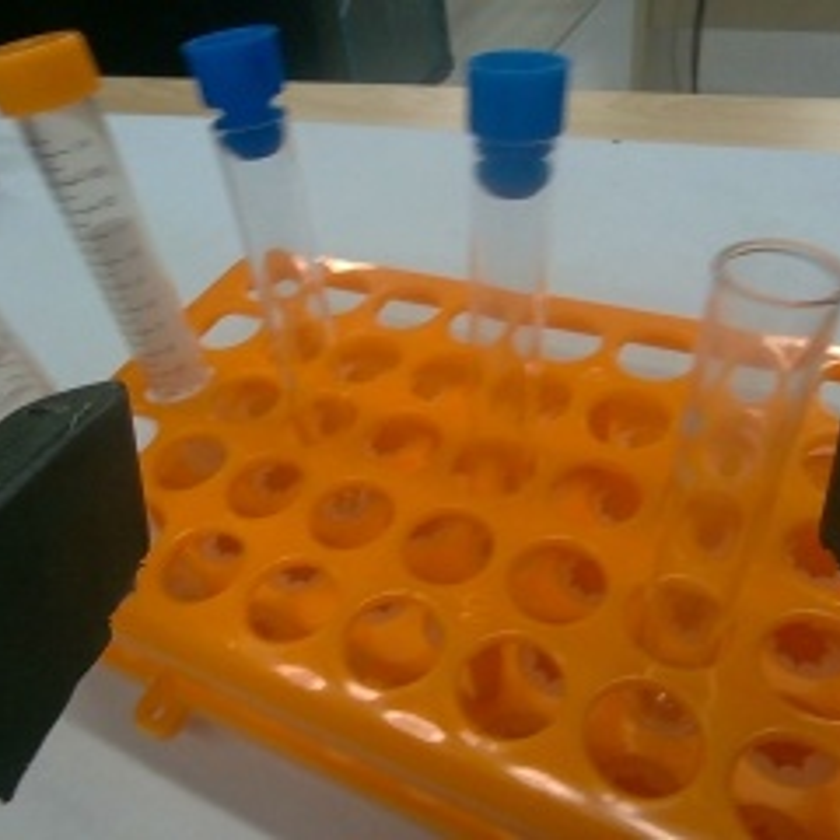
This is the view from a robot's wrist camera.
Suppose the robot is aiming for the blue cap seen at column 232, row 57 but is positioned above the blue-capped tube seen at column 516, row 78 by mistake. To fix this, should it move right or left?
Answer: Left.
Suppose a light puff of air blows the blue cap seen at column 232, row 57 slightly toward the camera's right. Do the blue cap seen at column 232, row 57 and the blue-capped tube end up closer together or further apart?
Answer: Closer together.
